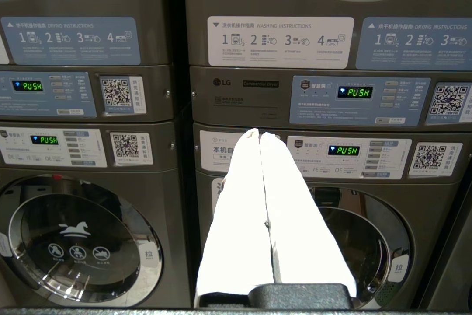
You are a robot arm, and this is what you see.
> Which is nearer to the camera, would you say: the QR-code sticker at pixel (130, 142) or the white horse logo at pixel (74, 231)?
QR-code sticker
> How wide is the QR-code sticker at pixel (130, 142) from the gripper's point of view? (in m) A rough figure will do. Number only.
0.10
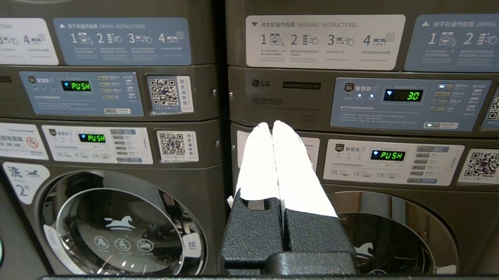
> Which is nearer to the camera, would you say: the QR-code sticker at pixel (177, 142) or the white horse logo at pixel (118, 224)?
QR-code sticker
